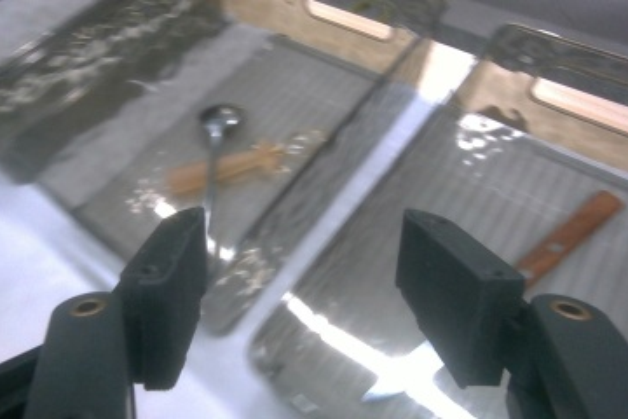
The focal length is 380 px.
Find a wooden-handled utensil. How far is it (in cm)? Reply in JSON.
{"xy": [571, 231], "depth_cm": 23.6}
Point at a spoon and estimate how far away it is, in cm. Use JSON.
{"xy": [217, 119], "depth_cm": 29.6}
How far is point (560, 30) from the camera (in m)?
1.388
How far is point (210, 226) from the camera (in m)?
0.263
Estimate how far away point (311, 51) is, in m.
0.353
